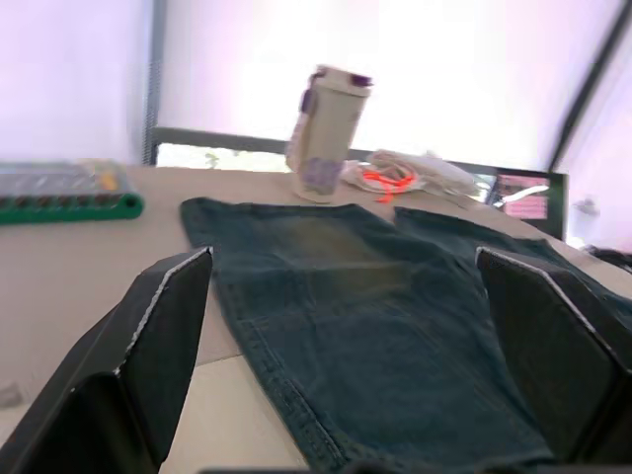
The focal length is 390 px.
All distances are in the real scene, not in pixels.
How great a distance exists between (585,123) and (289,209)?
1.30 meters

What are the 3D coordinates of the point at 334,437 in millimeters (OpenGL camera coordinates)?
(12, -115, -214)

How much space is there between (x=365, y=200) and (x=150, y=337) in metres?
0.59

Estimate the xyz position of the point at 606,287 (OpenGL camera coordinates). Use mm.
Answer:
(426, -82, -551)

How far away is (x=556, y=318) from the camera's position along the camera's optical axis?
0.07 m

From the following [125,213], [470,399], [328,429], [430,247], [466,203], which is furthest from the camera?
[466,203]

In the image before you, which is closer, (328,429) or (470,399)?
(328,429)

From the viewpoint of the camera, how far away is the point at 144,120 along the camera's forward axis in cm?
70.4

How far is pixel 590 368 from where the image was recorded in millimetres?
63

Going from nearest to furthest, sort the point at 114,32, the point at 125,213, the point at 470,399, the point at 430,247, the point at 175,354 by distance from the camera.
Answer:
the point at 175,354 → the point at 470,399 → the point at 125,213 → the point at 430,247 → the point at 114,32

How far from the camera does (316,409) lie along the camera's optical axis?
23.1 cm

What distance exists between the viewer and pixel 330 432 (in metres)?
0.22

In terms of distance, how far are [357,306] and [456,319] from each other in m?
0.09

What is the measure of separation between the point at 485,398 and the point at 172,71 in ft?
2.30

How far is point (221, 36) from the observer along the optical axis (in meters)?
0.73

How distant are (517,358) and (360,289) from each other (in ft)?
0.94

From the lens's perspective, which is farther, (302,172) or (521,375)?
(302,172)

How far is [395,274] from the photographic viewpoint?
1.337 ft

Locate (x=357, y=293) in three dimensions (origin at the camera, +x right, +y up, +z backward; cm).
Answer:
(4.2, -5.7, -36.0)

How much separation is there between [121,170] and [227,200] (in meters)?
0.13

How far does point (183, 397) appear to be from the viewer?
8.0 centimetres

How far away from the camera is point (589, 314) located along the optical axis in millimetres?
66
